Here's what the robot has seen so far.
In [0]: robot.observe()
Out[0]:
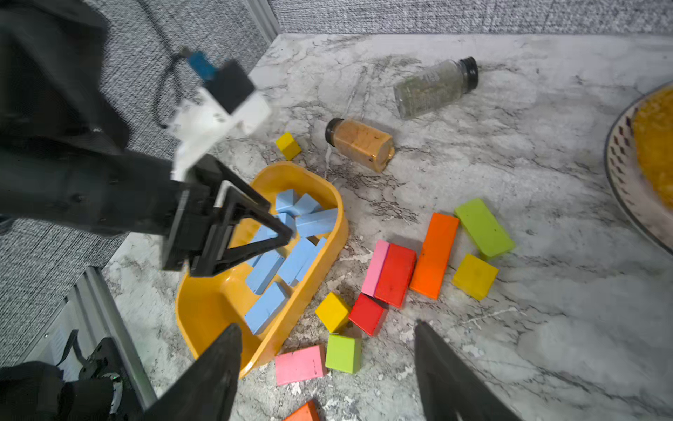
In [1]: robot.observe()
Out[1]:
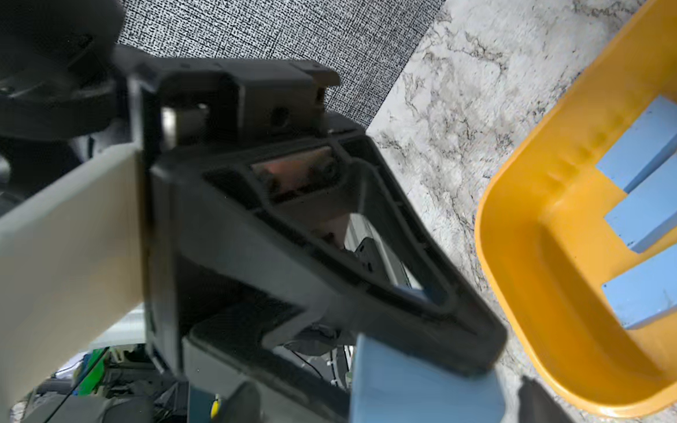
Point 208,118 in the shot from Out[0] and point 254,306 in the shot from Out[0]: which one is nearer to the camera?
point 208,118 in the shot from Out[0]

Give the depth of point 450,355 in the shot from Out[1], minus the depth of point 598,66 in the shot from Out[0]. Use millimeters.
-210

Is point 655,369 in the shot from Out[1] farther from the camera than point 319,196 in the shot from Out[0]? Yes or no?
No

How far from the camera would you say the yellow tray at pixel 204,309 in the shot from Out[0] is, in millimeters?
339

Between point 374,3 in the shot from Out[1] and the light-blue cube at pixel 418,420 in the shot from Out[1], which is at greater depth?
point 374,3 in the shot from Out[1]

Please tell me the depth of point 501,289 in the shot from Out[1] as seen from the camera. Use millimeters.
264

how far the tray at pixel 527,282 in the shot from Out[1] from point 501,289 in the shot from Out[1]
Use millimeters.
30

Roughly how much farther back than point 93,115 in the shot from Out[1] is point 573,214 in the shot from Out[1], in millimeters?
141

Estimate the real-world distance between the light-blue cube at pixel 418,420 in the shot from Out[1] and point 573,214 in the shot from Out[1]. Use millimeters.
267

